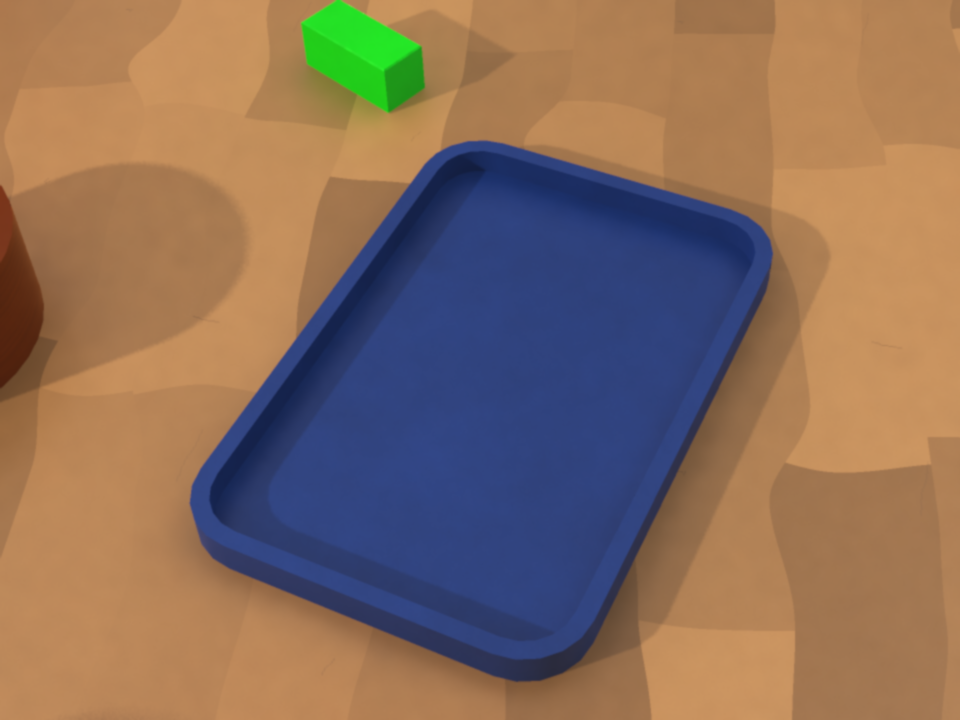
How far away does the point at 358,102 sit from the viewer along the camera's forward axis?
70.3cm

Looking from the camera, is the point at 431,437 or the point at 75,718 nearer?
the point at 75,718

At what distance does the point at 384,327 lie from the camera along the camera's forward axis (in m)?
0.608

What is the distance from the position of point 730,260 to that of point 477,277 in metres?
0.102

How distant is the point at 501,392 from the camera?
1.917ft

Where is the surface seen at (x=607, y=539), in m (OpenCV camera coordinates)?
(0.044, 0.062, 0.539)

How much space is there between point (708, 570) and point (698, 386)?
0.235 feet

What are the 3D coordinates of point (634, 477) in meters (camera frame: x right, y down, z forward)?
(0.055, 0.042, 0.556)

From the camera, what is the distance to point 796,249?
632mm

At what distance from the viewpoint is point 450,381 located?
0.589m

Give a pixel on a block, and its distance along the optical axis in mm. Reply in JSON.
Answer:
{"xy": [363, 55], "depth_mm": 686}

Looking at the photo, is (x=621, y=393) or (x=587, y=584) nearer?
(x=587, y=584)

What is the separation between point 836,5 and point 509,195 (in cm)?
20.3

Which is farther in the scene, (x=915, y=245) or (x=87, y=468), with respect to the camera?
(x=915, y=245)

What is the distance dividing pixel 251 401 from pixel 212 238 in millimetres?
105

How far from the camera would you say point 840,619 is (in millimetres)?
518

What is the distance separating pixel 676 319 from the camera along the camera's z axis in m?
0.605

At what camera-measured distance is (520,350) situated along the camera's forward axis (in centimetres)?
59.8
